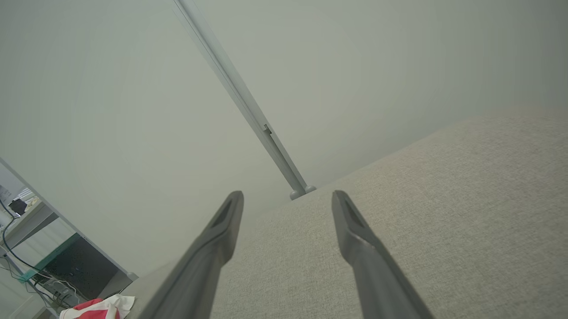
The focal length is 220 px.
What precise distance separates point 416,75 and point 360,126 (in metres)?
0.200

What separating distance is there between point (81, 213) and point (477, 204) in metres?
1.328

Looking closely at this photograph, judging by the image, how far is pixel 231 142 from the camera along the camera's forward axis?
0.764 m

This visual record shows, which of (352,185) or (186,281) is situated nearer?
(186,281)

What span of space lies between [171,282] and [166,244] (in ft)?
3.602

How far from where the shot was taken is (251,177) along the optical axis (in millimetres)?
820

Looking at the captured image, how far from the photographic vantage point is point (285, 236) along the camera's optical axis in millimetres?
370

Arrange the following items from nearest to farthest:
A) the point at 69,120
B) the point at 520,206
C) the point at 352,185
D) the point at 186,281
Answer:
the point at 186,281 → the point at 520,206 → the point at 352,185 → the point at 69,120

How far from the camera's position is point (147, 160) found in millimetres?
813

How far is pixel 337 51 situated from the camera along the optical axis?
59.9 cm

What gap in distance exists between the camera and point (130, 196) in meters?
0.892

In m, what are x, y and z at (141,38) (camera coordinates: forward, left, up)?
(0.637, 0.424, 0.416)

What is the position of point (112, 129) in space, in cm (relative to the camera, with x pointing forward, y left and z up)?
(76.8, 61.3, 17.1)

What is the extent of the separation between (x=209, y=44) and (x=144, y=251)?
0.944m

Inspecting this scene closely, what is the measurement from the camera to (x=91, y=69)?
68.2 centimetres

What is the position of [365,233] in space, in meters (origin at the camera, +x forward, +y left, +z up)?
(0.081, -0.030, -0.021)

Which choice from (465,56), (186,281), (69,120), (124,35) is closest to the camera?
(186,281)

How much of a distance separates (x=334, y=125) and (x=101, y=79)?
2.528ft

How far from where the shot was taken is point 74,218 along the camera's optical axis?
962mm

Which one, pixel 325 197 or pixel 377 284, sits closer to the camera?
pixel 377 284

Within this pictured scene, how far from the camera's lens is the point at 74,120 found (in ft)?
2.492

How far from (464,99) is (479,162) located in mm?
474

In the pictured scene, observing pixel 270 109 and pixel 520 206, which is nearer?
pixel 520 206
